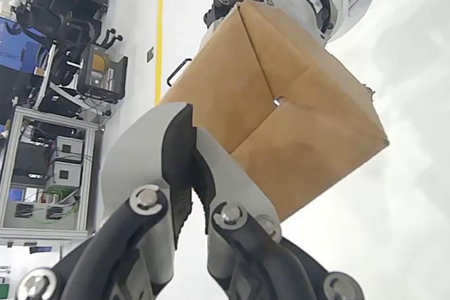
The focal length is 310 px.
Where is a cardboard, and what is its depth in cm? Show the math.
Position in the image: (296, 146)
Edges: (209, 38), (345, 175)
Span in the image = sqrt((345 - 209)^2 + (175 - 38)^2) = 193 px
Actual span: about 8.7 cm
Distance from the camera = focal length * actual span / span in the image = 310 * 8.7 / 193 = 14.0 cm
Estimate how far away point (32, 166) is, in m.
3.483
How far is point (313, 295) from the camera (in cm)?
7.0
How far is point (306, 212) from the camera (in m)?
0.552
